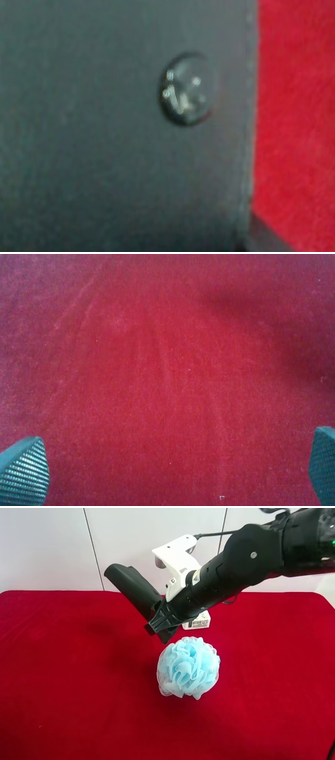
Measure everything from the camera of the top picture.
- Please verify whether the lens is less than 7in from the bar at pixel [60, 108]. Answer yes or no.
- yes
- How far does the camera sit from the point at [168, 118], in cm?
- 8.5cm
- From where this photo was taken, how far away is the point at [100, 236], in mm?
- 83mm
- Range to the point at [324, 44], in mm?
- 312mm
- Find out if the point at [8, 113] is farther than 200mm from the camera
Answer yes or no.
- no
